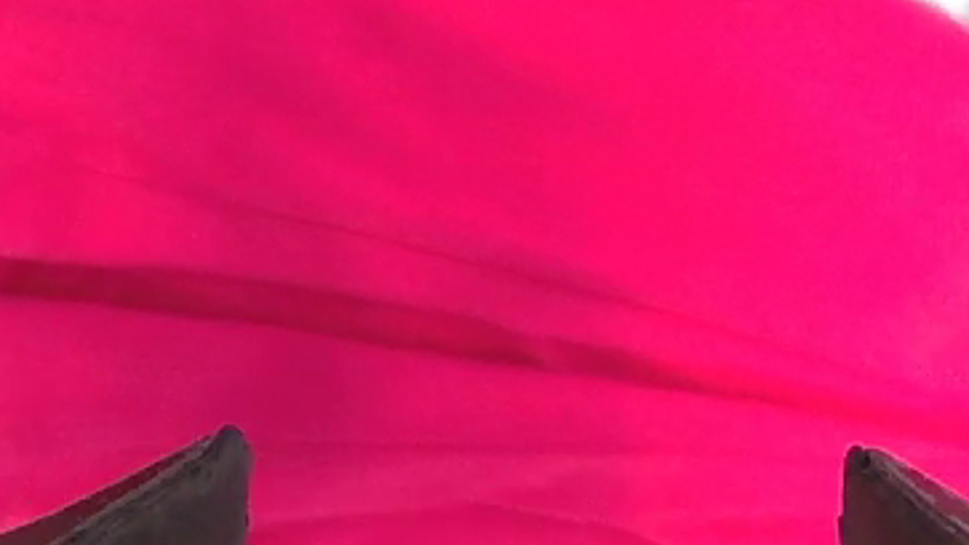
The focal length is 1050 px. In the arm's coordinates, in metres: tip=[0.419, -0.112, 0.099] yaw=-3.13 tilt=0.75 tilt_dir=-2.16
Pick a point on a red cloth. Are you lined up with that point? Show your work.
Red cloth: at (383, 134)
Going straight down, the gripper lands at: (378, 325)
Error right in the picture ≈ 0.002 m
Error up in the picture ≈ 0.040 m
Picture right, in the arm's axes = (cos(yaw), sin(yaw)) = (cos(-3.13), sin(-3.13)) = (-1.000, -0.012)
Picture up, in the arm's axes = (-sin(yaw), cos(yaw)) = (0.012, -1.000)
Move = error right × picture right + error up × picture up = 0.002 × (-1.000, -0.012) + 0.040 × (0.012, -1.000) = (-0.002, -0.040) m
Goal = tip + move = (0.419, -0.112) + (-0.002, -0.040) = (0.417, -0.152) m
Distance to move = √((-0.002)² + (-0.040)²) = 0.040 m
Lined up (within 0.02 m)? 0.040 ≥ 0.02, so no
